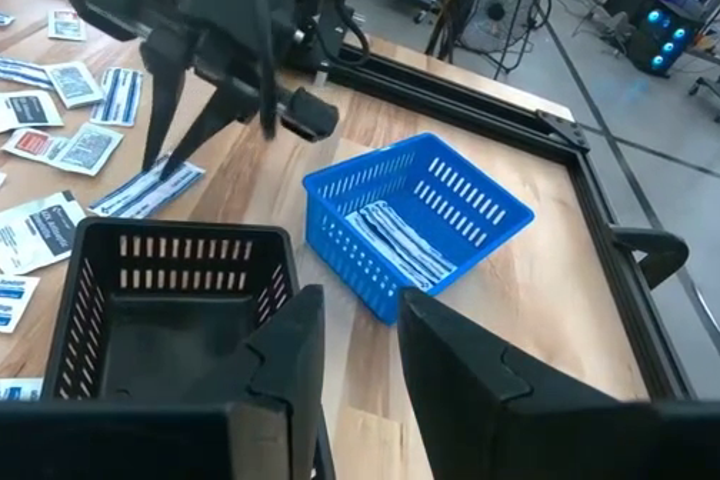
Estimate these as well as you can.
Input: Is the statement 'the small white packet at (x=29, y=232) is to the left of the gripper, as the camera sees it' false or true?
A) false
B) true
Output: B
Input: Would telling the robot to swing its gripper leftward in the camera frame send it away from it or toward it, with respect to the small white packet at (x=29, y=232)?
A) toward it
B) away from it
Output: A
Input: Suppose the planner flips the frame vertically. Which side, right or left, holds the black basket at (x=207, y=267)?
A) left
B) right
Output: A
